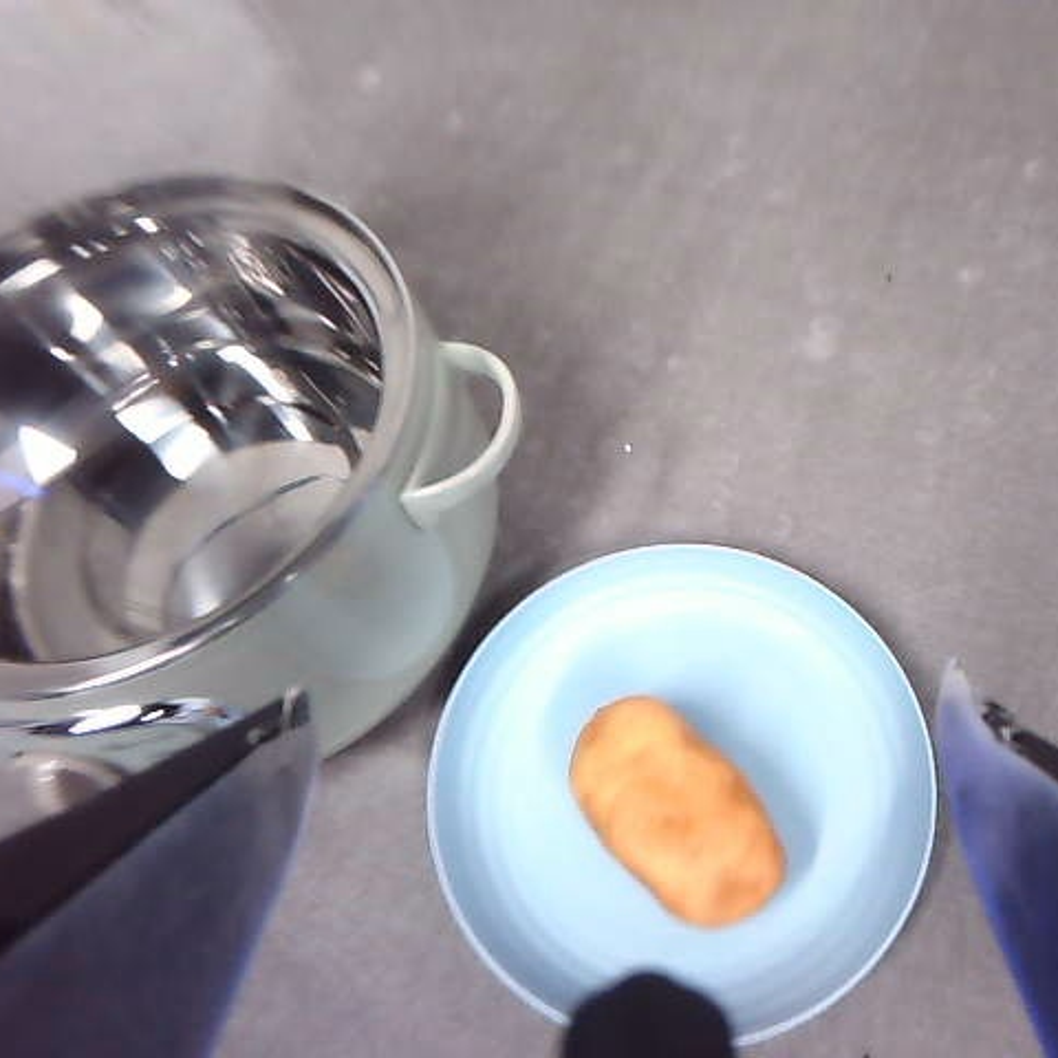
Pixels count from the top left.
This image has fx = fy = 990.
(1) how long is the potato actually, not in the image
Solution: roughly 9 centimeters
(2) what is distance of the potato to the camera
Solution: roughly 35 centimeters
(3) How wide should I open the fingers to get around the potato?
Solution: roughly 5 centimeters
